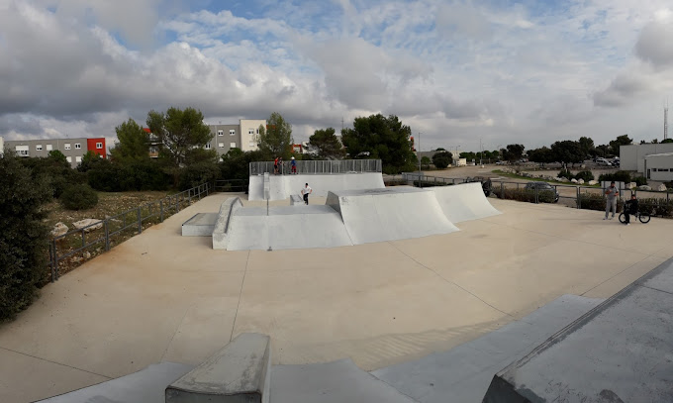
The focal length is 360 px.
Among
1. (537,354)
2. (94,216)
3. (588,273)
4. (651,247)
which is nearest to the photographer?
(537,354)

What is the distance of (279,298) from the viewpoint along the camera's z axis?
6312mm

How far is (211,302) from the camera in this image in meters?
6.12

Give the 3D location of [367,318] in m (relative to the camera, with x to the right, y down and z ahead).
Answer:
(0.48, 1.80, 5.48)

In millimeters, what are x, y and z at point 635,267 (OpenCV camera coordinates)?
(6251, 1384, 7426)

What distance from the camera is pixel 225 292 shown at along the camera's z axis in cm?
660

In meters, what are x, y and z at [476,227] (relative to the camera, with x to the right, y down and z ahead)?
(4.88, 0.90, 12.41)

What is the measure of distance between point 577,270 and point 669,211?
9.90 m

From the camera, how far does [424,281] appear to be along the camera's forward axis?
705 centimetres

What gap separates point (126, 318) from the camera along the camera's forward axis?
548 centimetres

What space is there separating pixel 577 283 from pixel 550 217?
27.2ft

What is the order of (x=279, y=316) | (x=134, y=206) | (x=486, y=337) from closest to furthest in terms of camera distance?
(x=486, y=337) < (x=279, y=316) < (x=134, y=206)

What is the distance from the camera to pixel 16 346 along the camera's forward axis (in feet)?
15.2

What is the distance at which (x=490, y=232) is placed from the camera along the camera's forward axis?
11.5m

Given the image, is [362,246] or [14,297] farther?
[362,246]

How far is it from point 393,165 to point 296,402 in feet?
147

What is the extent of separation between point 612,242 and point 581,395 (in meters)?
10.1

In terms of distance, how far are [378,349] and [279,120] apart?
4090 cm

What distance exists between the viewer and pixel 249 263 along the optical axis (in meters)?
8.44

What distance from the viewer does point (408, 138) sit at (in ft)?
158

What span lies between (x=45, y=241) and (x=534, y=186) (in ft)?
75.9

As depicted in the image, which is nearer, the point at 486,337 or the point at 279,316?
the point at 486,337

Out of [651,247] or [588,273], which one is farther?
[651,247]
